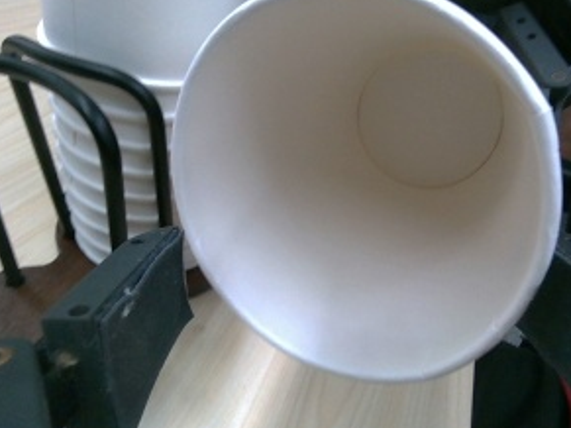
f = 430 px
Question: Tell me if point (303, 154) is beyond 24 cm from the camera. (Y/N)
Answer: N

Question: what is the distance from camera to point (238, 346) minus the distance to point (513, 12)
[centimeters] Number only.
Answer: 5.8

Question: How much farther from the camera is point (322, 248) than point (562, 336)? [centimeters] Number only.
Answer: 6.0

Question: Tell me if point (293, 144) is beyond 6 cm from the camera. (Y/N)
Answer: Y

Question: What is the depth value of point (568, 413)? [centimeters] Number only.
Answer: 28.8

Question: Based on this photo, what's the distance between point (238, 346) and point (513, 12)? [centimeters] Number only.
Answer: 20.0

